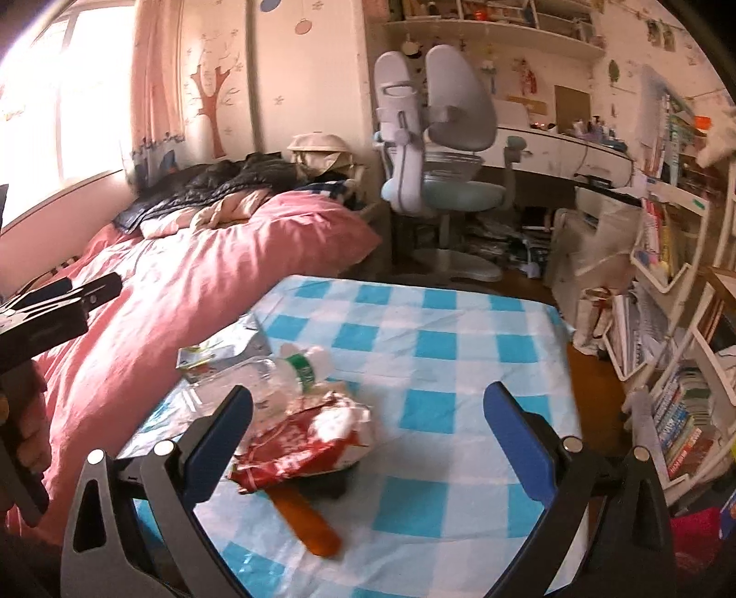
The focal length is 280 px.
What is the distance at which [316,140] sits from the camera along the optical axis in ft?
3.331

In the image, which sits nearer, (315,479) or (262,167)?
(315,479)

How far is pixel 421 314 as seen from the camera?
1.412 feet

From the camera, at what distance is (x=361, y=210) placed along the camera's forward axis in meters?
1.134

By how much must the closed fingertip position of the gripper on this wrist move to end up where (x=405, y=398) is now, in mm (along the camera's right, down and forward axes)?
(41, 63, 174)

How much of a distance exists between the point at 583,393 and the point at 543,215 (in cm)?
109.9

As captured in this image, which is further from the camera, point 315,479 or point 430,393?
point 430,393

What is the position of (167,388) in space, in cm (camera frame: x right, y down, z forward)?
(-27.8, 11.0, 31.1)

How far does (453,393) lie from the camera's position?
300 mm

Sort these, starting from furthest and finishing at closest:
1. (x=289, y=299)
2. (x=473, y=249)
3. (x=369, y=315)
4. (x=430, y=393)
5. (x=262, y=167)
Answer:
(x=473, y=249) → (x=262, y=167) → (x=289, y=299) → (x=369, y=315) → (x=430, y=393)

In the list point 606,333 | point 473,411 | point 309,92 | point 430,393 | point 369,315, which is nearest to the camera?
point 473,411

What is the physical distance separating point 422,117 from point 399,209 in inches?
10.51

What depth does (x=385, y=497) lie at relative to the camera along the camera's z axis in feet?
0.678

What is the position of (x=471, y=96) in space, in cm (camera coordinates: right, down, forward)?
(26.0, -53.3, 52.4)

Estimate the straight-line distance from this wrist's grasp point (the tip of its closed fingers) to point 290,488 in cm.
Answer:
14.5

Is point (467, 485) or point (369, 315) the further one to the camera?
point (369, 315)

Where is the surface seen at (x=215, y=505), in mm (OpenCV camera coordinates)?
(-143, 184, 190)

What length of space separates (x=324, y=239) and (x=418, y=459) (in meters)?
0.594

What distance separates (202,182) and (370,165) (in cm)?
75.8

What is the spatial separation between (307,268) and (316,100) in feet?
3.230

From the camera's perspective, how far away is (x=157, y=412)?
0.276 meters

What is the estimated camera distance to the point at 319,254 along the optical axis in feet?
2.261

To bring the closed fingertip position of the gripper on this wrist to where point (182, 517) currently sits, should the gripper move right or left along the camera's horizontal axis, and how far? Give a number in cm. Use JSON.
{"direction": "left", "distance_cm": 4.2}

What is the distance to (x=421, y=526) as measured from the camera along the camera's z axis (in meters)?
0.180

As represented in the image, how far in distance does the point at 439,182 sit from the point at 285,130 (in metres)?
0.946

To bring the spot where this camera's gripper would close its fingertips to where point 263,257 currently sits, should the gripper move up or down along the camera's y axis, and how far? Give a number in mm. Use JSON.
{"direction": "up", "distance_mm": 145}

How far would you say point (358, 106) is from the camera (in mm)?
1020
